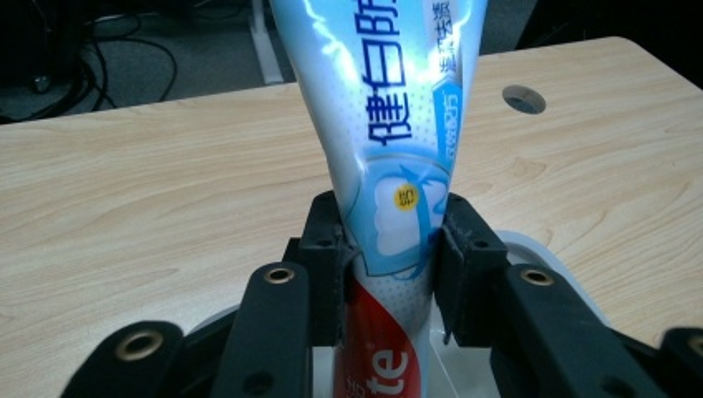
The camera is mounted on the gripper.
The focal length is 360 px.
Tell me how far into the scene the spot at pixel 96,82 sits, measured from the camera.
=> Around 50.0 inches.
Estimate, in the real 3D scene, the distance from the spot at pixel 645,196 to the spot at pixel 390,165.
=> My estimate is 14.3 inches.
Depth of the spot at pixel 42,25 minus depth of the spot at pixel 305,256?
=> Roughly 41.8 inches.
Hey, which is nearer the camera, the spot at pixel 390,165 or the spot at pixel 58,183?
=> It looks like the spot at pixel 390,165 is nearer.
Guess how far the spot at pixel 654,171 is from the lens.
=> It's 13.8 inches away.
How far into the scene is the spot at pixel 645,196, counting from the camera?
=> 13.0 inches.
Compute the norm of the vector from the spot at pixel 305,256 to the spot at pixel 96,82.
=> Best guess: 61.2 inches.
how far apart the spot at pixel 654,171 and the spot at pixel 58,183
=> My estimate is 20.8 inches.
